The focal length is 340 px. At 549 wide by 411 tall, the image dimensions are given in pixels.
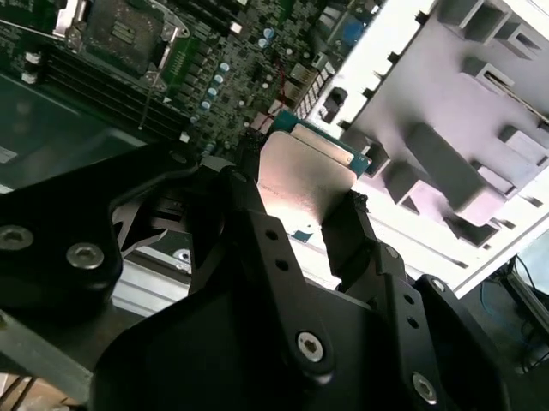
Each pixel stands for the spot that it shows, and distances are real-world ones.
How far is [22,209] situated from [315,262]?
427 millimetres

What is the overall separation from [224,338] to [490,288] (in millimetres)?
1968

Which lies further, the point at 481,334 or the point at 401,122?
the point at 401,122

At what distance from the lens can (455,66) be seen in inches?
12.79

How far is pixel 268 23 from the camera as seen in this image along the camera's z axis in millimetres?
295

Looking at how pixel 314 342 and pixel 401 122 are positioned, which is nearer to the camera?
pixel 314 342

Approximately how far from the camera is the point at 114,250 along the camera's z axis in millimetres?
68

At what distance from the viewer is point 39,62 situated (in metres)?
0.303

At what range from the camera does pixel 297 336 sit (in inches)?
2.49

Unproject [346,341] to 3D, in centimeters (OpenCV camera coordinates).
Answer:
(1.6, 3.0, 7.5)

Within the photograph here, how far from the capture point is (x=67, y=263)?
0.200 feet

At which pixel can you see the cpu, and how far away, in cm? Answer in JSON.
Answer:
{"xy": [301, 176], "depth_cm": 14.5}

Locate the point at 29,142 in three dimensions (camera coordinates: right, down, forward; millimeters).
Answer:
(-255, -64, 352)

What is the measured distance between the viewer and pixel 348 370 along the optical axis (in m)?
0.068

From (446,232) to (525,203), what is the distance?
0.317ft

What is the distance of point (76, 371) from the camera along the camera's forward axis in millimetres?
57

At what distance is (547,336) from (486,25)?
46.75 inches

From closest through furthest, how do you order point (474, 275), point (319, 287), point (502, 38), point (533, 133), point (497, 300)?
1. point (319, 287)
2. point (502, 38)
3. point (533, 133)
4. point (474, 275)
5. point (497, 300)
